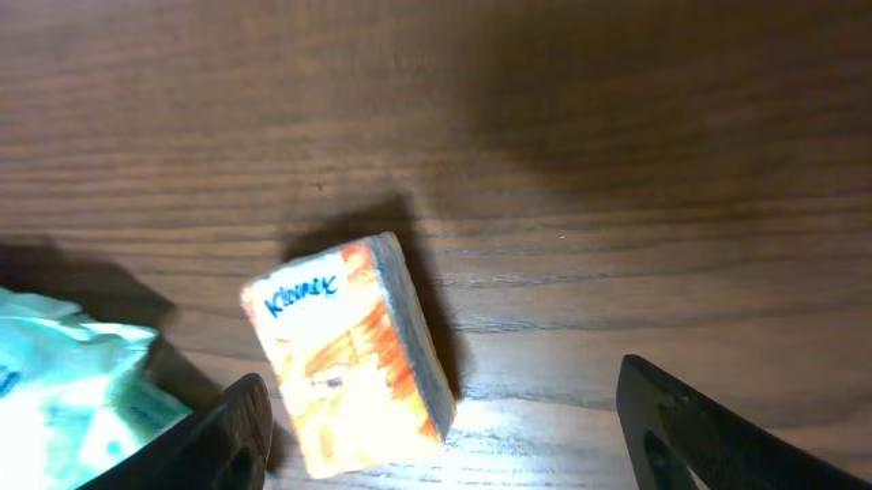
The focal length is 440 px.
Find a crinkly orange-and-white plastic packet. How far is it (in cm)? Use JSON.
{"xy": [331, 308], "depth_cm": 14.1}
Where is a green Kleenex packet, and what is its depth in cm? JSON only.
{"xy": [86, 413], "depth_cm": 17.4}
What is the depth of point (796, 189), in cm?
13.8
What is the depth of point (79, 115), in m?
0.189
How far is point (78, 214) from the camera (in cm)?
19.5
